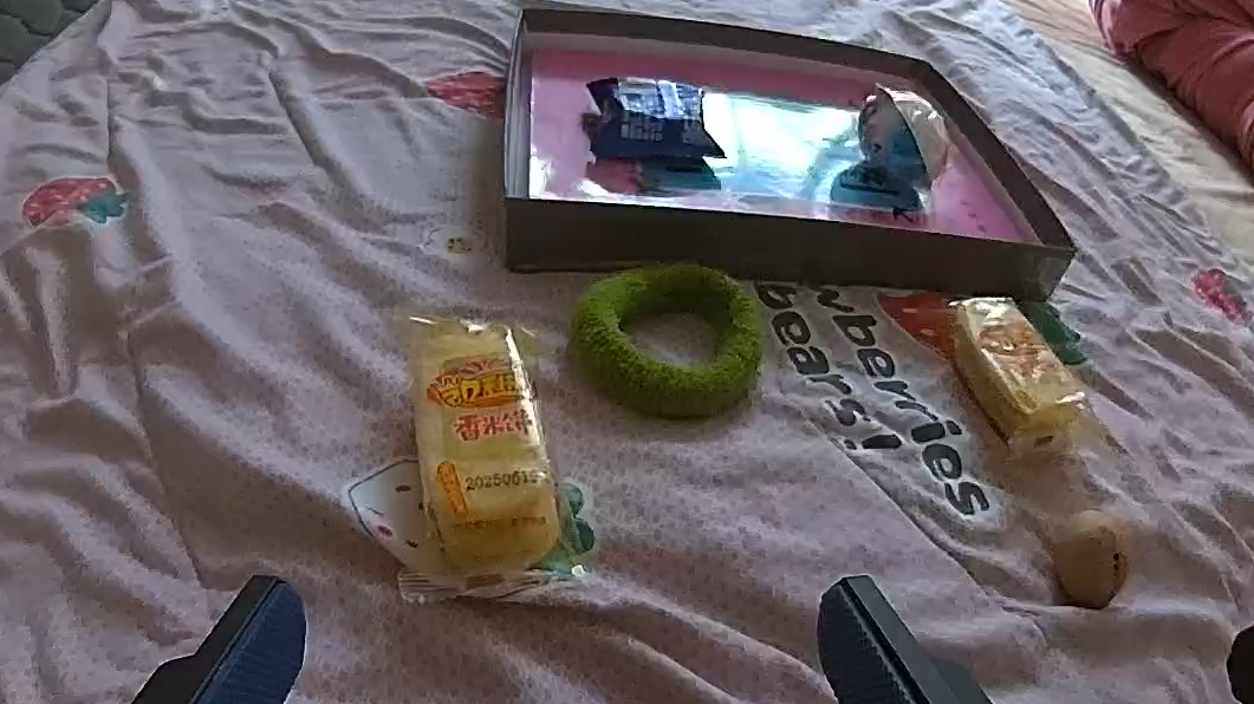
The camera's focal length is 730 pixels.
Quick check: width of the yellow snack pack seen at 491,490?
About 4cm
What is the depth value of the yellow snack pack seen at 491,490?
About 20cm
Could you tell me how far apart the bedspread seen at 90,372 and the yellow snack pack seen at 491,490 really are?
About 18cm
